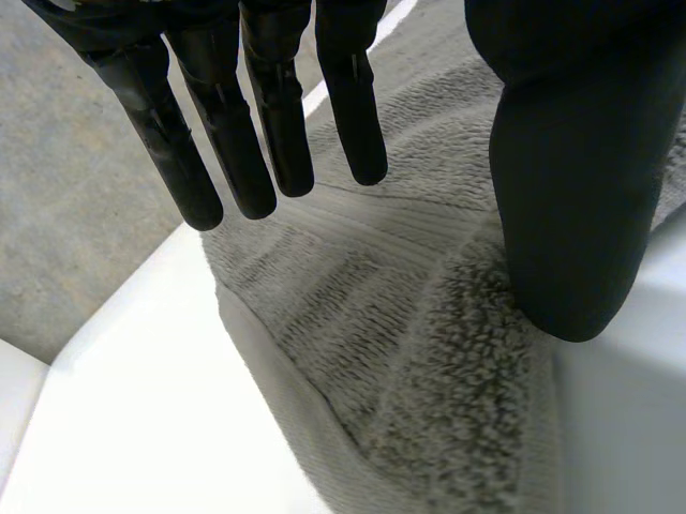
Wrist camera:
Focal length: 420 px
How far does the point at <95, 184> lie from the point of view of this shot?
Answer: About 528 mm from the camera.
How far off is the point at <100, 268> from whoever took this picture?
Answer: I'd estimate 549 mm.
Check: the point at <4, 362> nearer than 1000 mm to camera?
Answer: yes
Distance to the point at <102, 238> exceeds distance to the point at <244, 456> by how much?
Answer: The point at <102, 238> is farther by 377 mm.
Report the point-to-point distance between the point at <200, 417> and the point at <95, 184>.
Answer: It's about 441 mm.
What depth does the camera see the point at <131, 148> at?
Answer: It's about 538 mm away.
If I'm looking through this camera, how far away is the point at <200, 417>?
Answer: That's 204 mm.
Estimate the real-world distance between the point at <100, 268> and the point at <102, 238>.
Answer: That's roughly 40 mm.
